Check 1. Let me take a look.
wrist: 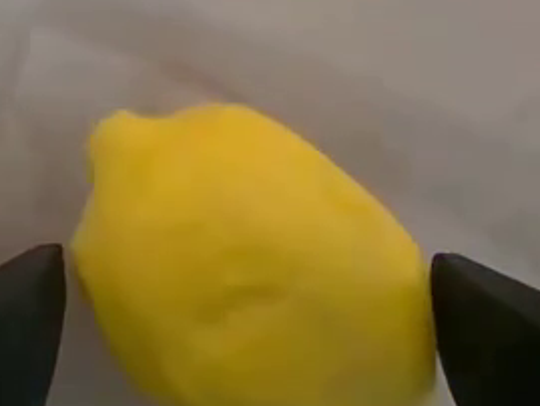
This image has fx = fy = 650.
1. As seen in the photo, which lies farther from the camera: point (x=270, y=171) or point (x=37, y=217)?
Point (x=37, y=217) is the more distant one.
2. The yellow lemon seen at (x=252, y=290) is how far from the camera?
Maybe 9.7 cm.
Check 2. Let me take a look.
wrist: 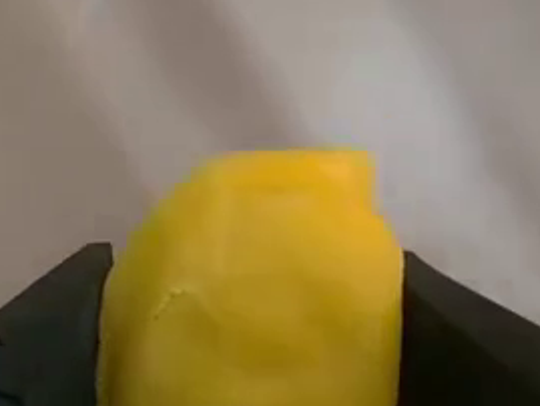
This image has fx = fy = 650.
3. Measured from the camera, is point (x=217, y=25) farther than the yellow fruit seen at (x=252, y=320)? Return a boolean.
true
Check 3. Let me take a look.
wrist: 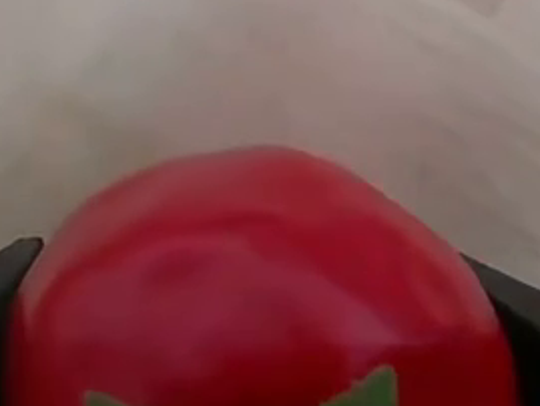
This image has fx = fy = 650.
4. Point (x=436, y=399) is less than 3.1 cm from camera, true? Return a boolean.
false
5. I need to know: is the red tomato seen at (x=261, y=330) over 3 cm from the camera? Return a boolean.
true
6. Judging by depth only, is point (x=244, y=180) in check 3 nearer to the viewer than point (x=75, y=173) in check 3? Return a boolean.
true
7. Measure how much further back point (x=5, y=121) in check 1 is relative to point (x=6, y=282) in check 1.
3.0 cm farther.
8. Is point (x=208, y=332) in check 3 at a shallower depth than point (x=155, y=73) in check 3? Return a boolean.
true
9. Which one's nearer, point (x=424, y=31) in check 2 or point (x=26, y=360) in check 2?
Going with point (x=26, y=360) in check 2.
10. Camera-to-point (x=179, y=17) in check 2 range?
About 17.6 cm.
